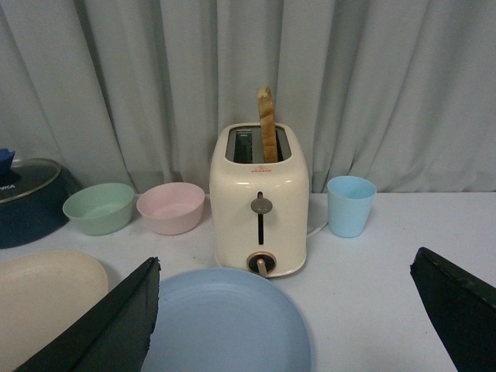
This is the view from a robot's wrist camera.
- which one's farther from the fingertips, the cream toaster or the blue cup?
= blue cup
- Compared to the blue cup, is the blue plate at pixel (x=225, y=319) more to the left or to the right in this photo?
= left
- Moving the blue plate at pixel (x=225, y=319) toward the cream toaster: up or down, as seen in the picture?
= up
